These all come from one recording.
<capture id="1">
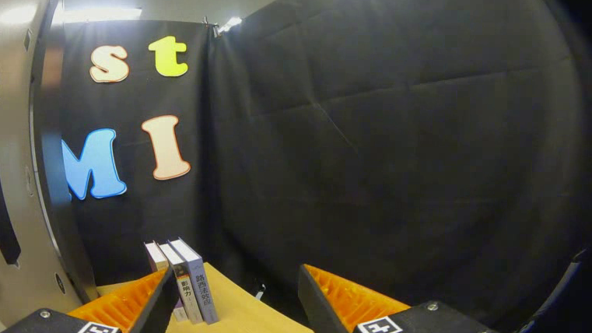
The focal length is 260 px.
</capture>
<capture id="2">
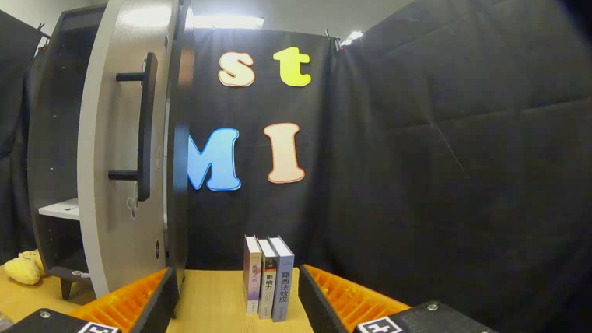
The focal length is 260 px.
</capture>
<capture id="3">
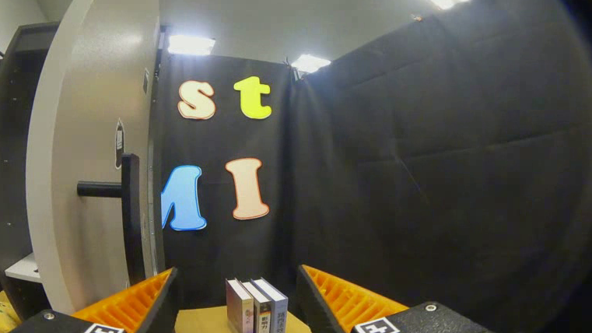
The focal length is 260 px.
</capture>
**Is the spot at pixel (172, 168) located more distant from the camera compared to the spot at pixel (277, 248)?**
no

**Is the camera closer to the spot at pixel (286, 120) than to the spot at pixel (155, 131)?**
no

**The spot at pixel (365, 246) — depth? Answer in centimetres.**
approx. 85.0 cm

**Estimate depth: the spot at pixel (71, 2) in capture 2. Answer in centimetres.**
approx. 92.8 cm

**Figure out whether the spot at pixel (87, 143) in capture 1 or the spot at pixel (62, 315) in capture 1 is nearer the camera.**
the spot at pixel (62, 315) in capture 1

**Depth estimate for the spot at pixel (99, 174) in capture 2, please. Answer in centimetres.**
approx. 13.4 cm

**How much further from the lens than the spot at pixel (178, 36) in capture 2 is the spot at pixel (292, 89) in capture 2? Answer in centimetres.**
approx. 72.8 cm

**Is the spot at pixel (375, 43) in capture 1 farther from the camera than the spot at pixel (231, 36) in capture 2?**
no

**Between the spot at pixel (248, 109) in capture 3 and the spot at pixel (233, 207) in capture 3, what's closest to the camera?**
the spot at pixel (233, 207) in capture 3

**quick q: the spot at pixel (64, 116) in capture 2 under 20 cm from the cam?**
no

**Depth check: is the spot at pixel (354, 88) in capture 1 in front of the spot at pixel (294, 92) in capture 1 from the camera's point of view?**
yes

